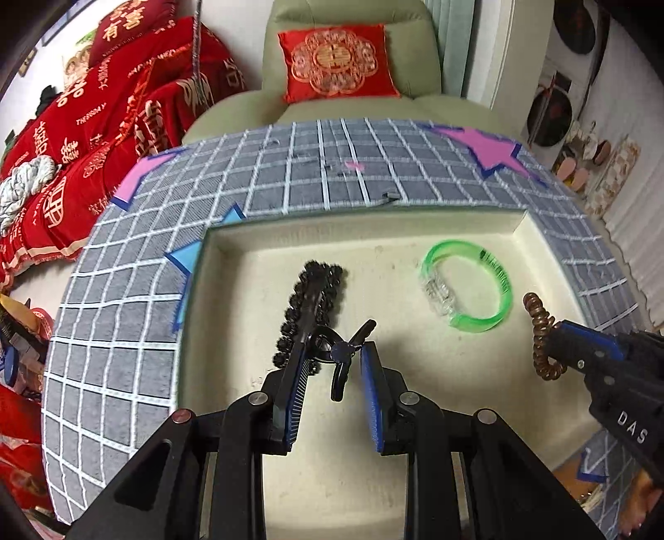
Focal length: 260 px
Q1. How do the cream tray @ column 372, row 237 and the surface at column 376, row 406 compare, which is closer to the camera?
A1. surface at column 376, row 406

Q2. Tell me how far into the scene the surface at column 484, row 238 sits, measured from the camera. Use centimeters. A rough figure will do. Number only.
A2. 21

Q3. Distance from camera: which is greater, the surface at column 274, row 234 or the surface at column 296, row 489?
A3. surface at column 274, row 234

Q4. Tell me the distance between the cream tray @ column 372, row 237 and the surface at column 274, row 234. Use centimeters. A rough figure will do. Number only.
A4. 8

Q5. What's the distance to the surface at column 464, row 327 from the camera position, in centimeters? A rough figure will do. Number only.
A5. 16

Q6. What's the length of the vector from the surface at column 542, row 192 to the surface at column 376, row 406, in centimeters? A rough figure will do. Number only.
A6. 41

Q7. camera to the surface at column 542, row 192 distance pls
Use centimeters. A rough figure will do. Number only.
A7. 28

